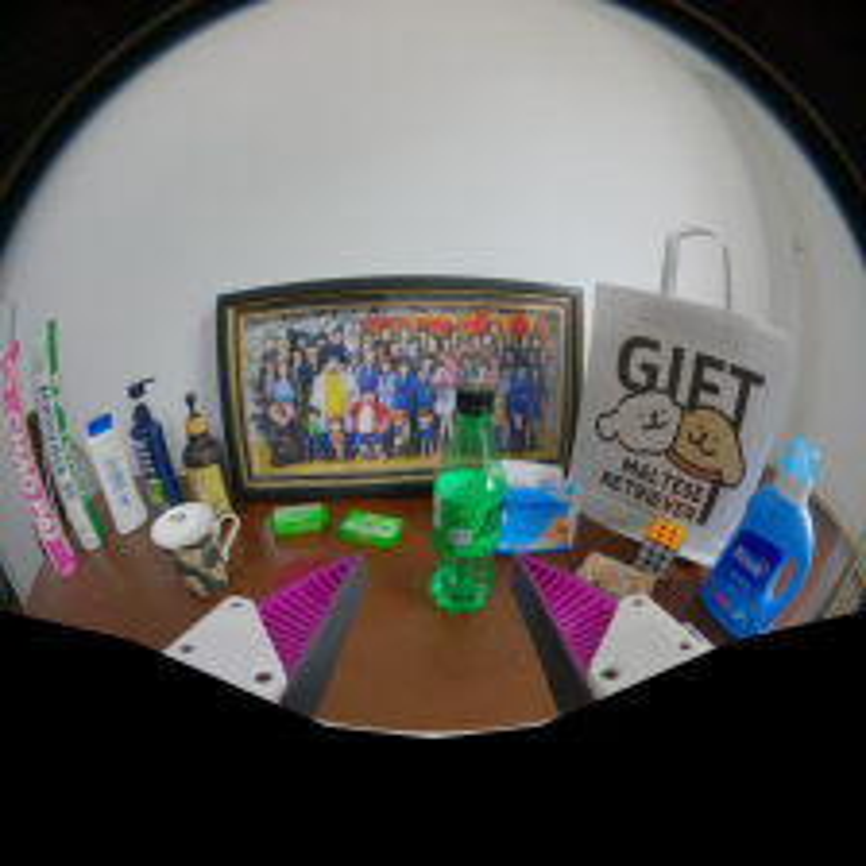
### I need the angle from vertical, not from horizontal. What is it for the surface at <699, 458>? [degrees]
5 degrees

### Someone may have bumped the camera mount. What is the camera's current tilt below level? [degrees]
22 degrees

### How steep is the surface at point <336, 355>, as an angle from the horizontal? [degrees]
76 degrees

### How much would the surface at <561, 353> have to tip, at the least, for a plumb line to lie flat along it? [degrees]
9 degrees

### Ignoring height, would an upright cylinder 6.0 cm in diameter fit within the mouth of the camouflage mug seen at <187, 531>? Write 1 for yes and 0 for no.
1

